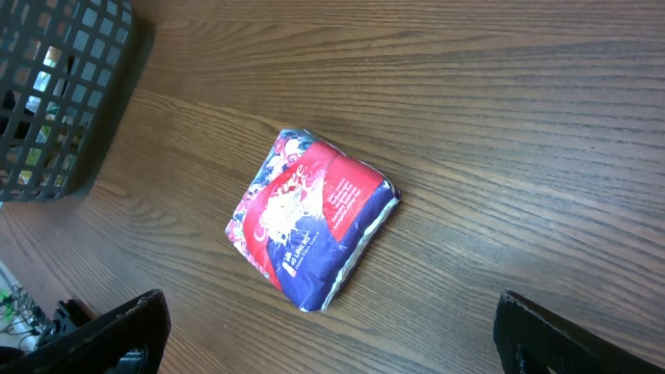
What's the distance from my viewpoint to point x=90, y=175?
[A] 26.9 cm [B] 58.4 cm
B
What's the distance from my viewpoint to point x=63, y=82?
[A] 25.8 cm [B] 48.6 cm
B
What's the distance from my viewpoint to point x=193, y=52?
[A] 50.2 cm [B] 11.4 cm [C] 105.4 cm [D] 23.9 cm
A
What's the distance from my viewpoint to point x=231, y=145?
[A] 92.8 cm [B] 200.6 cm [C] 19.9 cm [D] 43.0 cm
D
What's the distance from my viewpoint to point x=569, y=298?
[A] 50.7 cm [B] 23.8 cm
B
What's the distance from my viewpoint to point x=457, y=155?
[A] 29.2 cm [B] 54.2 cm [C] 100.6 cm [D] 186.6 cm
A
